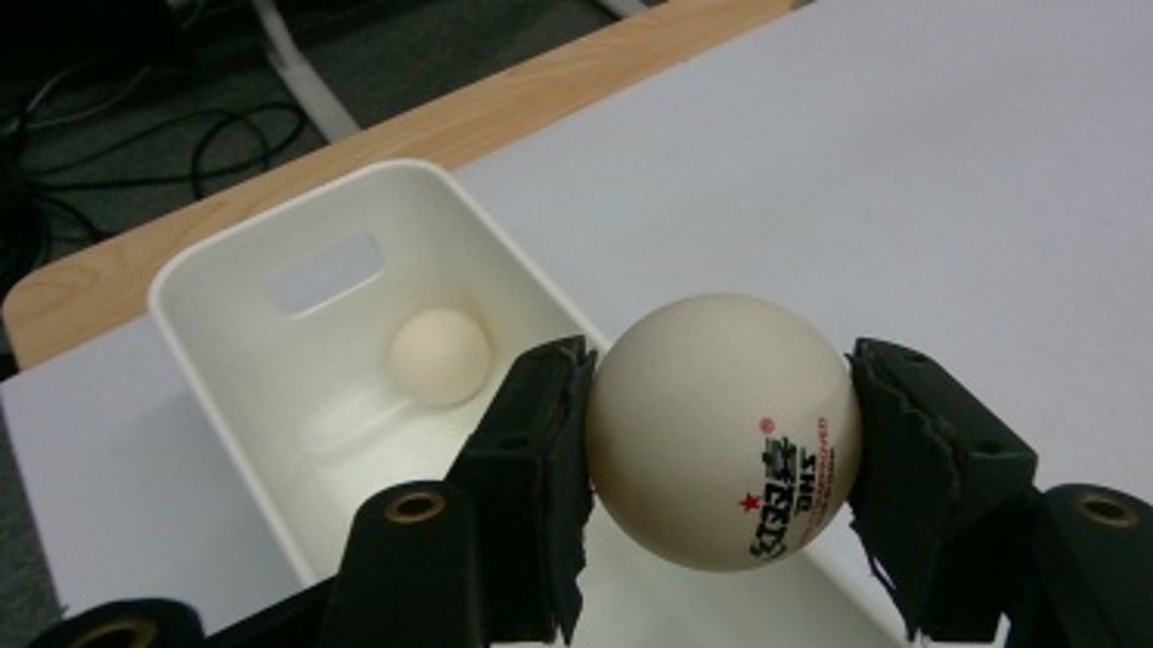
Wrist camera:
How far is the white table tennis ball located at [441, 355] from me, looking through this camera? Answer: 266 mm
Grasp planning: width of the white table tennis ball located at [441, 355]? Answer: 37 mm
